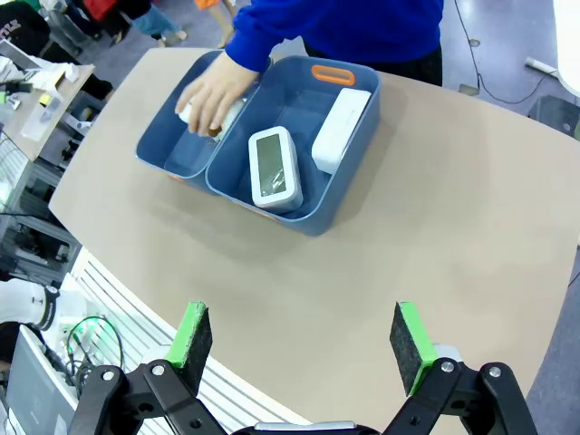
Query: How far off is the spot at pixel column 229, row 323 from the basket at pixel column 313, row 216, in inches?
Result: 9.0
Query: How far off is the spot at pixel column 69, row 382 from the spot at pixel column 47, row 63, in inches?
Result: 73.0
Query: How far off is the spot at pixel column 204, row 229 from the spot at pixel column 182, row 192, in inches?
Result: 4.1
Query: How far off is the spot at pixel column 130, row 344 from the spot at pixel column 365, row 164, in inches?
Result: 27.3
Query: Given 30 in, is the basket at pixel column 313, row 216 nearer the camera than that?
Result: yes
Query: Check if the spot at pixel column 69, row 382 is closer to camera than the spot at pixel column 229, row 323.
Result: no
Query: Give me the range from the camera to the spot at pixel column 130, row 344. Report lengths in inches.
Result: 28.5
